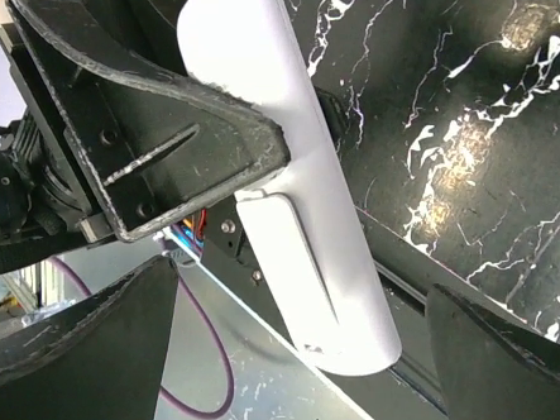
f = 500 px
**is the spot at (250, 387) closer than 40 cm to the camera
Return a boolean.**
false

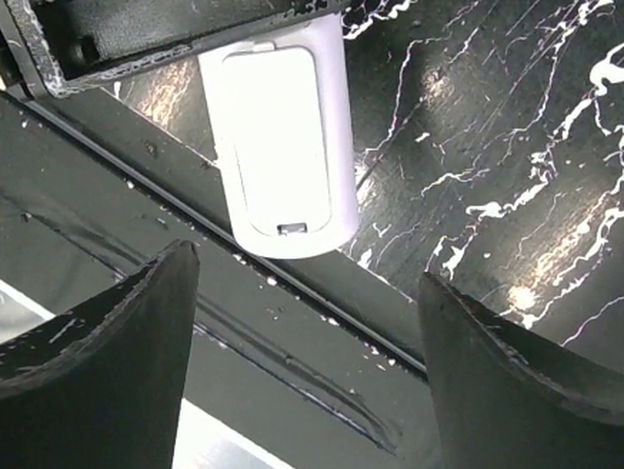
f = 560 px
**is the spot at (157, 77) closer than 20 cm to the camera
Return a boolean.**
false

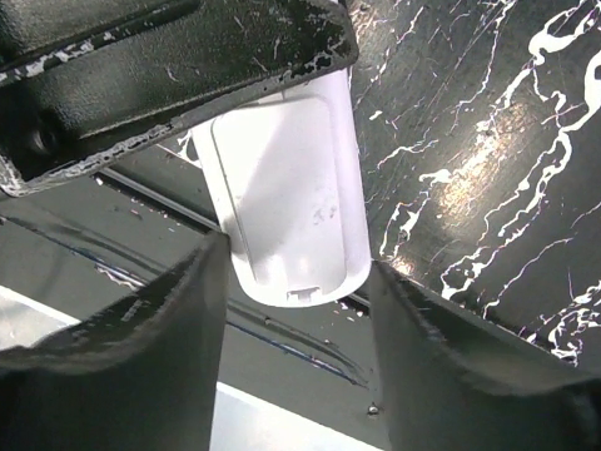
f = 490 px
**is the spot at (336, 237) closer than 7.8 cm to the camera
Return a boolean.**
false

